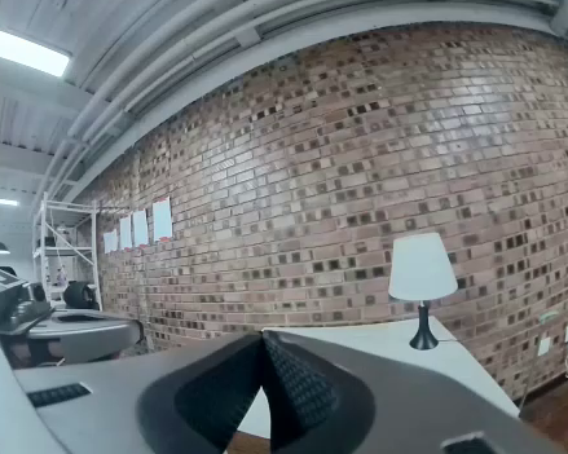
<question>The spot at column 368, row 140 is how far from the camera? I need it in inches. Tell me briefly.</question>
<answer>Along the camera's viewing axis, the spot at column 368, row 140 is 33.3 inches out.</answer>
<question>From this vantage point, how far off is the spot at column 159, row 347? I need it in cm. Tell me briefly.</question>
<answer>The distance between the lens and the spot at column 159, row 347 is 120.6 centimeters.</answer>
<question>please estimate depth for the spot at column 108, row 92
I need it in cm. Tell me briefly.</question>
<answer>The range from the camera to the spot at column 108, row 92 is 114.0 centimeters.</answer>
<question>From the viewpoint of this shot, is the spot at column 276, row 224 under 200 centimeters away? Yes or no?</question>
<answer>yes</answer>
